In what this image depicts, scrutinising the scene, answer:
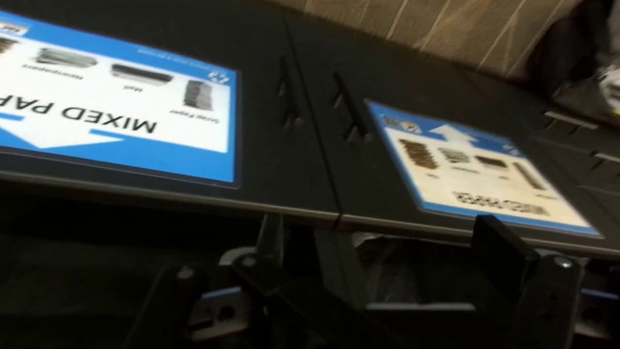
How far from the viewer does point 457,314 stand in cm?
9.4

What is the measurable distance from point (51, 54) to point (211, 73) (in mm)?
157

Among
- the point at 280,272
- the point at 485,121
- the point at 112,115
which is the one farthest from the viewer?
the point at 485,121

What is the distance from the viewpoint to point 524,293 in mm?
93

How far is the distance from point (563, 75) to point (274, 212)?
3.128 ft

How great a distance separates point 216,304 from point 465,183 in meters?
0.405

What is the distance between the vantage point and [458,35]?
930 millimetres

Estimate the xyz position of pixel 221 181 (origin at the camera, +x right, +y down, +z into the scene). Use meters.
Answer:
(-0.075, 0.004, 0.296)

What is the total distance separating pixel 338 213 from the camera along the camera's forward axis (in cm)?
32.1

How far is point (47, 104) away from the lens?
11.48 inches

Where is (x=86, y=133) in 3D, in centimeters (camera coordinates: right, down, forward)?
(-17.9, -3.5, 28.4)

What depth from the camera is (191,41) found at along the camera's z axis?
48.2 centimetres

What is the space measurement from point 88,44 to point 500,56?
99.9cm

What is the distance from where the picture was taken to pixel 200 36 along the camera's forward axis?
1.671 feet

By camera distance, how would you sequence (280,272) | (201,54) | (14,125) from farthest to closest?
(201,54) > (14,125) > (280,272)

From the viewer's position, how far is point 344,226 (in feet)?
1.075

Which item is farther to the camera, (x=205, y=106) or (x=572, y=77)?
(x=572, y=77)

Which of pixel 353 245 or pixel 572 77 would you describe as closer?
pixel 353 245

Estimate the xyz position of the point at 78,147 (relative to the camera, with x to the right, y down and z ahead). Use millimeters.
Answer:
(-177, -22, 269)

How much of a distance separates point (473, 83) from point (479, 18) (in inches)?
8.07

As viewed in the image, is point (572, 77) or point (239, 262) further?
point (572, 77)

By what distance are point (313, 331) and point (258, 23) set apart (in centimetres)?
65.1

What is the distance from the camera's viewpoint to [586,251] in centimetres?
43.1
